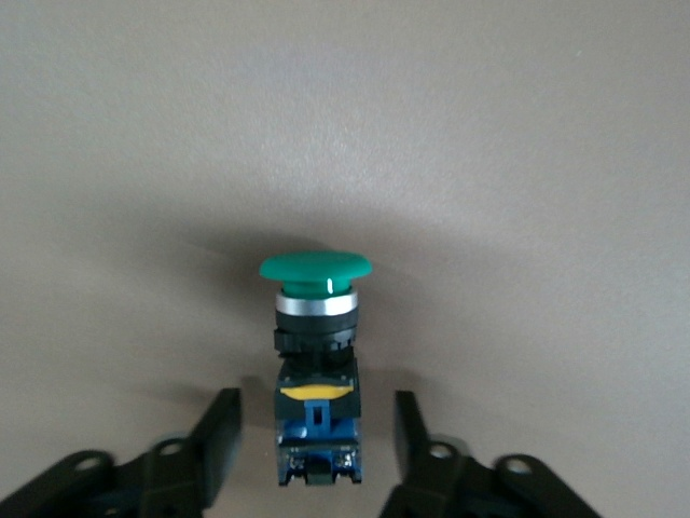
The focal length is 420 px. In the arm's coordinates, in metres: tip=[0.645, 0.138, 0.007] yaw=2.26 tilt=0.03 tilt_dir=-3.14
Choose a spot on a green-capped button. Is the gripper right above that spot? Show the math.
Green-capped button: at (321, 274)
Spot straight below the gripper: (320, 412)
Offset right in the picture ≈ 0.002 m
Offset up in the picture ≈ 0.058 m
Picture right, in the arm's axes = (cos(yaw), sin(yaw)) = (cos(2.26), sin(2.26)) = (-0.636, 0.772)
Picture up, in the arm's axes = (-sin(yaw), cos(yaw)) = (-0.772, -0.636)
Move = offset right × picture right + offset up × picture up = 0.002 × (-0.636, 0.772) + 0.058 × (-0.772, -0.636) = (-0.046, -0.035) m
Goal = tip + move = (0.645, 0.138) + (-0.046, -0.035) = (0.599, 0.103) m
Distance to move = √((-0.046)² + (-0.035)²) = 0.058 m
Lined up (within 0.02 m)? 0.058 ≥ 0.02, so no
